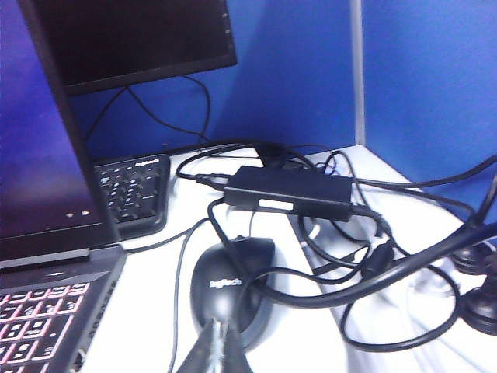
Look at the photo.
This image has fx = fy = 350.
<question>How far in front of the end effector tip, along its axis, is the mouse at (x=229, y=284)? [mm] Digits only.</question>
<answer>101</answer>
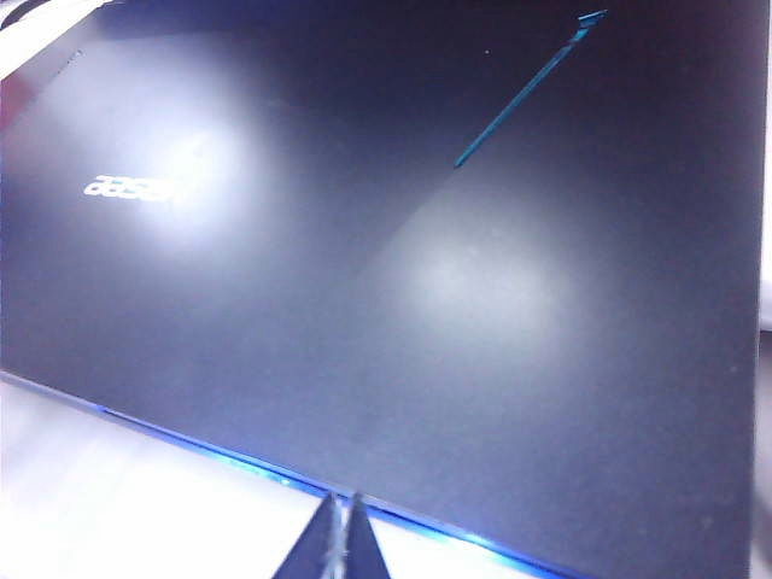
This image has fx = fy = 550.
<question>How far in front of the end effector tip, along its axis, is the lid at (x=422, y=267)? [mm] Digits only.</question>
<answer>55</answer>
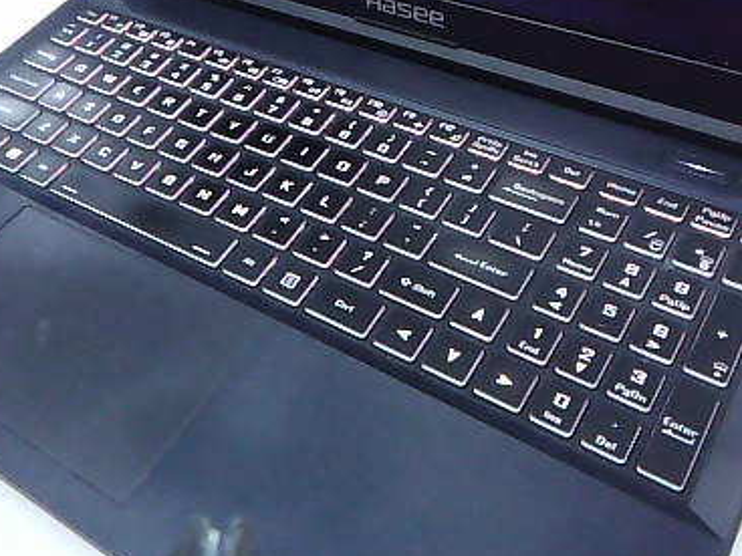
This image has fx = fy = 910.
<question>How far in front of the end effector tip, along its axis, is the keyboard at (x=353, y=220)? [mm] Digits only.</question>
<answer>214</answer>
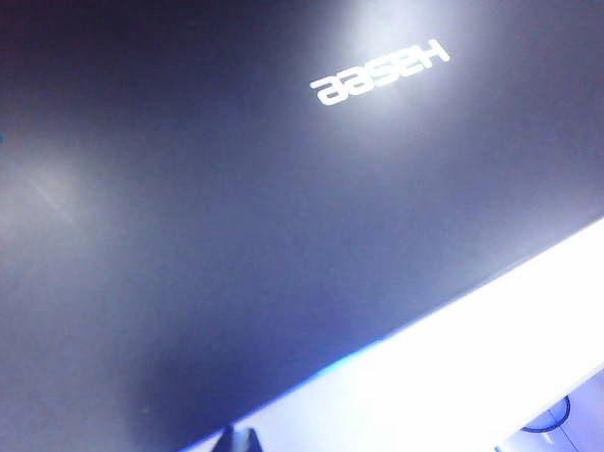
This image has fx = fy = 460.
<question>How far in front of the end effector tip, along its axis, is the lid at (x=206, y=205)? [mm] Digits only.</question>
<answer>56</answer>
